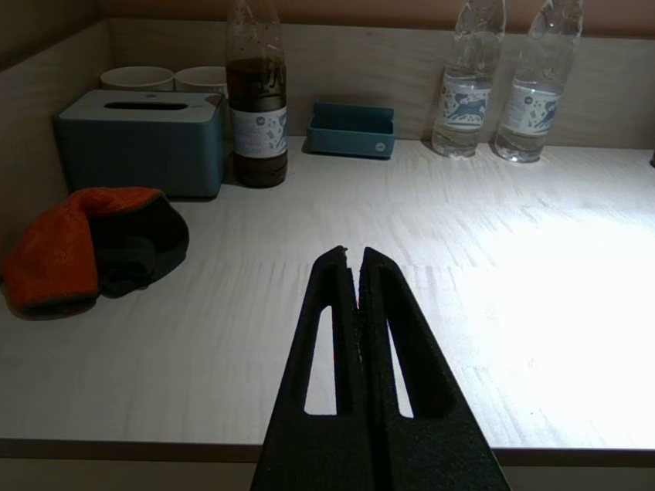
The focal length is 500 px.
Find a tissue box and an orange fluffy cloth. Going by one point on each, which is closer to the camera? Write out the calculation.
Tissue box: at (137, 136), depth ≈ 50.3 cm
Orange fluffy cloth: at (103, 245), depth ≈ 42.5 cm
Depths: 42.5 < 50.3
Answer: orange fluffy cloth
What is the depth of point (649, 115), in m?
0.706
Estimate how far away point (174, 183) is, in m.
0.535
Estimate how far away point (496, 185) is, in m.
0.619
